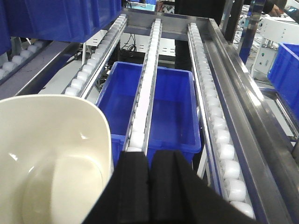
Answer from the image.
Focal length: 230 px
Seen from the camera, the white bin at (52, 159) lies at a depth of 27 cm.
From where the picture was taken, the point at (194, 139) is about 73 cm away.
The distance between the camera and the point at (249, 138) comes out to 43 cm.
Measured in 3D, the distance from the point at (194, 139) to the point at (69, 150) is 52 cm.
When the point at (116, 82) and the point at (57, 127) are compared by distance to the camera, the closer is the point at (57, 127).
